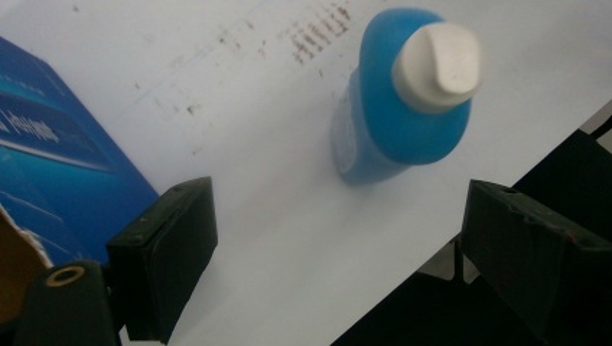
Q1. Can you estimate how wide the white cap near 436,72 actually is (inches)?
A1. Around 1.2 inches

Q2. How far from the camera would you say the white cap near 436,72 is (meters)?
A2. Around 0.109 meters

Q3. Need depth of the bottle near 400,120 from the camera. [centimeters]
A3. Around 13.4 centimeters

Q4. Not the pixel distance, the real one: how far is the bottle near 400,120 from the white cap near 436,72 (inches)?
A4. Around 1.1 inches

